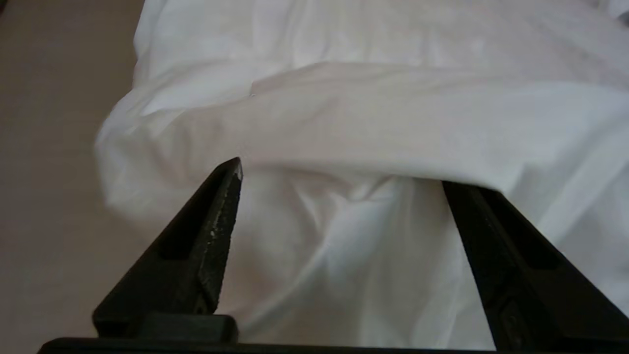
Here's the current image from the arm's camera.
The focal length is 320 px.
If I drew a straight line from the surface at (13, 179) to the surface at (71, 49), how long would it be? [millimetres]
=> 712
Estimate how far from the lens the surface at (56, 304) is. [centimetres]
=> 78.9
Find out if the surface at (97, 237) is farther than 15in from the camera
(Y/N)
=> Y.
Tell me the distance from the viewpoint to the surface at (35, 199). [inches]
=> 36.8
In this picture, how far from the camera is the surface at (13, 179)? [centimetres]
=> 95.5
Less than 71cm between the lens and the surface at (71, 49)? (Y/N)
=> N.
